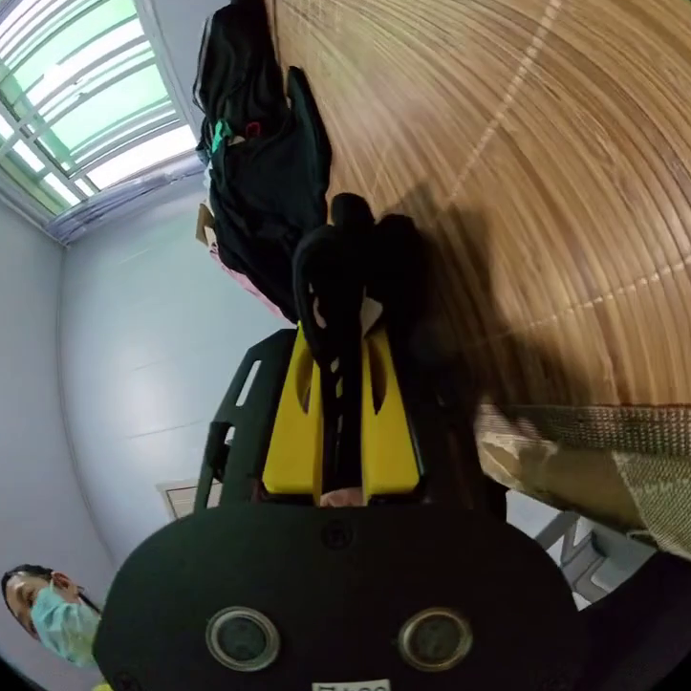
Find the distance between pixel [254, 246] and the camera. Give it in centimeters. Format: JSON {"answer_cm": 49.0}
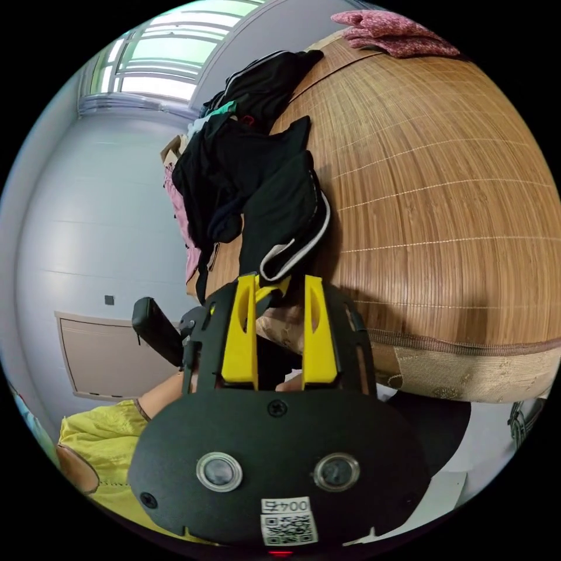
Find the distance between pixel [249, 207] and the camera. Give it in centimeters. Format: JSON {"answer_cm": 31.5}
